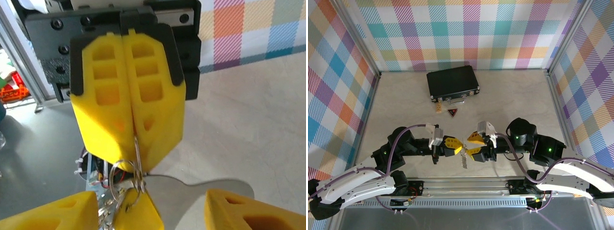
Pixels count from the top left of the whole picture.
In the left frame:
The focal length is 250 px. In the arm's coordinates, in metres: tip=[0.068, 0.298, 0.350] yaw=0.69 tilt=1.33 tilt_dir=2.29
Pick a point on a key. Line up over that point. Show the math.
Key: pixel (138, 224)
Where the gripper would land: (154, 219)
Gap right in the picture ≈ -0.005 m
Gap up in the picture ≈ -0.002 m
Picture right, in the arm's axes = (cos(yaw), sin(yaw)) = (cos(0.69), sin(0.69)) = (0.771, 0.637)
Picture up, in the arm's axes = (-sin(yaw), cos(yaw)) = (-0.637, 0.771)
Move = gap right × picture right + gap up × picture up = -0.005 × (0.771, 0.637) + (-0.002) × (-0.637, 0.771) = (-0.003, -0.005) m
Target = tip + move = (0.068, 0.298) + (-0.003, -0.005) = (0.065, 0.293) m
Distance to move = √((-0.003)² + (-0.005)²) = 0.006 m
Lined up already (within 0.02 m)? 0.006 < 0.02, so yes
